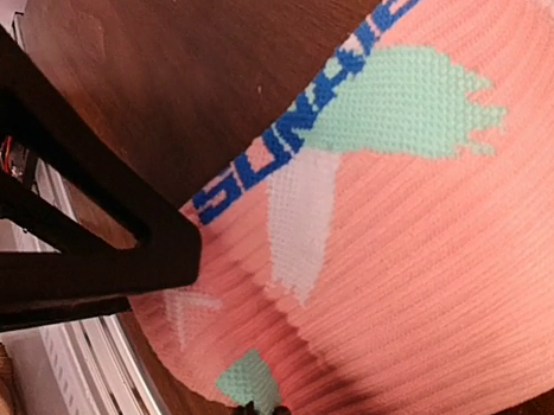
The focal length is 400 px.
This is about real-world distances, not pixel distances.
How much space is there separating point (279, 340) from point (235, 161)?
0.165ft

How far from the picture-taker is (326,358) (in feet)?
0.294

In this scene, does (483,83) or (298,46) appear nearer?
(483,83)

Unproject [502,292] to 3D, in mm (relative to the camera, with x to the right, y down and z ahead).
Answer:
(40, 15, 63)

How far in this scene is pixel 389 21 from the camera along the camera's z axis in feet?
0.249

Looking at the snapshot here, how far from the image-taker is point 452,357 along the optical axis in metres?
0.069

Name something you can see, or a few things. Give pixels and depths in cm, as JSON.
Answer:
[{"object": "pink sock", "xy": [464, 281], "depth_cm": 6.8}]

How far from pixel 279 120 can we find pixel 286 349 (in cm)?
5.8

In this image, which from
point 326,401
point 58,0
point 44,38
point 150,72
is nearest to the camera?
point 326,401

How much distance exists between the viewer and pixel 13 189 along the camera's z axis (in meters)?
0.120

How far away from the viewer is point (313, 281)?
9.2 centimetres

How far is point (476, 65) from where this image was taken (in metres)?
0.064

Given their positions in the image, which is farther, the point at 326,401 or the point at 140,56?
the point at 140,56

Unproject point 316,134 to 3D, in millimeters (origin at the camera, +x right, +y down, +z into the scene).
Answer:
(9, -17, 91)

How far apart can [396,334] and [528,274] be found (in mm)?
29

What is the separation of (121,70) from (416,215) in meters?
0.158

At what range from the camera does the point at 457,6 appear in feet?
0.216

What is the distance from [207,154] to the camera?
0.129 m
